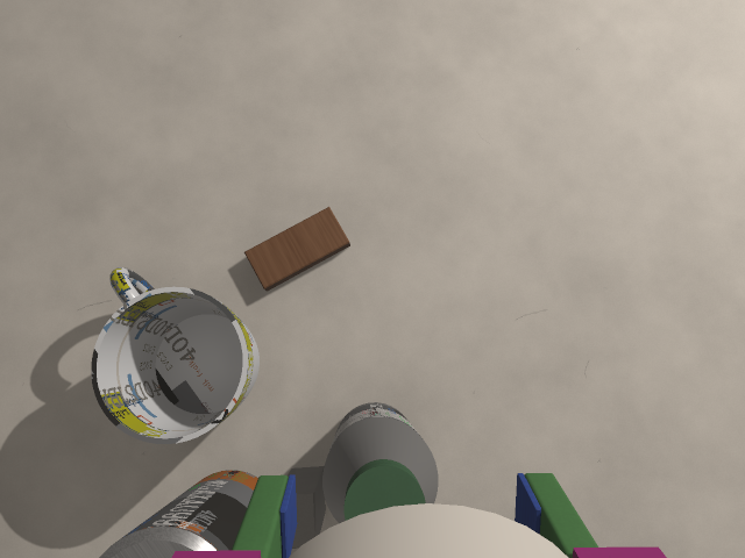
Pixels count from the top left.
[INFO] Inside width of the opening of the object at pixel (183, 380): 78 millimetres
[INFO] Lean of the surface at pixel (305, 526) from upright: 90°
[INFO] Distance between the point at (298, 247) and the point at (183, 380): 116 millimetres
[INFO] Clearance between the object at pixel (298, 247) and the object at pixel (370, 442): 98 millimetres
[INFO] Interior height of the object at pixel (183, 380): 62 millimetres
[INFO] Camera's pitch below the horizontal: 81°
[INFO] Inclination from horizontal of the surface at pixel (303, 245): 0°
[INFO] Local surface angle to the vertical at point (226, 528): 0°
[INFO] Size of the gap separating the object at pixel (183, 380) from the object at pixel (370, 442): 55 millimetres
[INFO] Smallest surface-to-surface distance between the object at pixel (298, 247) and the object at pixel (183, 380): 25 millimetres
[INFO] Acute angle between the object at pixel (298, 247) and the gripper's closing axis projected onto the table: 29°
